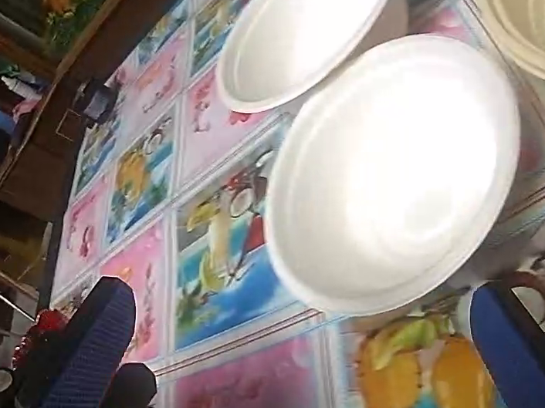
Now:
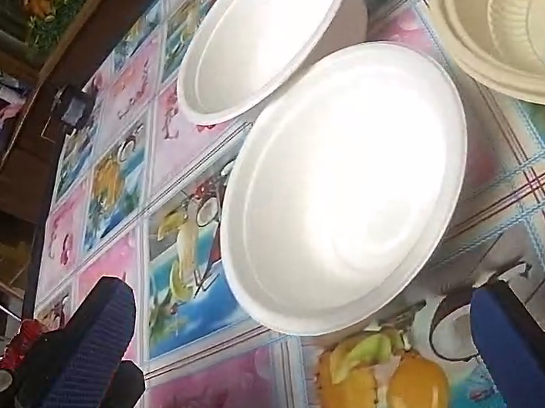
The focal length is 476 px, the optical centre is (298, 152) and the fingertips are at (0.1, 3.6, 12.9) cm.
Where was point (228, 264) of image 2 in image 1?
[274, 249]
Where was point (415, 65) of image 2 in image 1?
[464, 56]
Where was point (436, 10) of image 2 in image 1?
[484, 4]
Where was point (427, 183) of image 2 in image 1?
[475, 172]
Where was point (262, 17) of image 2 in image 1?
[302, 11]
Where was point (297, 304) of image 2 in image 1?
[343, 289]
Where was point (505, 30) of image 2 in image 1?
out of view
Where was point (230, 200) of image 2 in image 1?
[274, 186]
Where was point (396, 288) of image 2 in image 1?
[441, 275]
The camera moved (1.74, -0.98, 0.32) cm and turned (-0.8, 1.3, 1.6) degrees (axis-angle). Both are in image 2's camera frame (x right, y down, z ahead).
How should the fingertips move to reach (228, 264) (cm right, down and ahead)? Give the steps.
In image 1: (274, 249)
Lens distortion: small
Without the rotation = (274, 249) rotated by (0.8, -1.3, -1.6) degrees = (266, 243)
Shift in x = 266 - 228 = 38 px
Pixels from centre = 266 - 298 = -32 px
Depth = (focal length * move right - pixels from centre * move ahead) / shift = (476 * 1.74 - (-32) * 0.32) / 38 = (828.24 - (-10.24)) / 38 = 838.48 / 38 = 22.1 cm
Right of the camera ≈ -3.3 cm
Down from the camera ≈ 5.4 cm
Offset = (right, down, depth) - fingertips = (-3.3, 5.4, 22.1) - (0.1, 3.6, 12.9) = (-3.4, 1.8, 9.2) cm
Between the fingers? no
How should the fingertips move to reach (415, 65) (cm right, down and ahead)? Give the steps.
In image 1: (464, 56)
Lens distortion: too large to triangulate
Depth by eye ≈ 18.9 cm
Right of the camera ≈ 4.8 cm
Down from the camera ≈ -3.6 cm
Offset = (right, down, depth) - fingertips = (4.8, -3.6, 18.9) - (0.1, 3.6, 12.9) = (4.7, -7.2, 6.0) cm
Between the fingers? no
